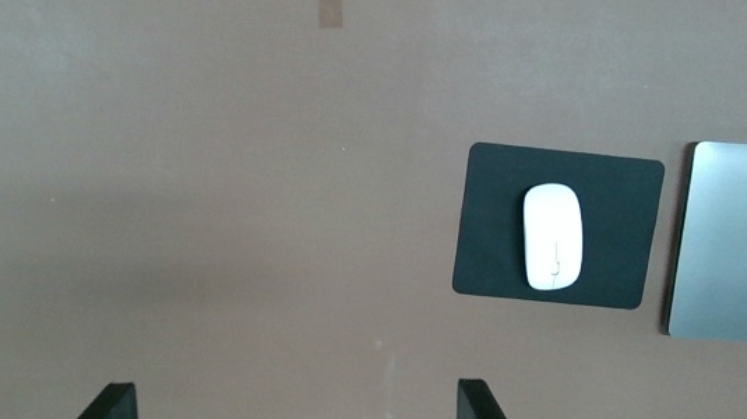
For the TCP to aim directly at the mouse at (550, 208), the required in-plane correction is twenty-three centimetres right and one centimetre up.
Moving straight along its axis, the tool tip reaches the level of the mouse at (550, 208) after thirty-eight centimetres.
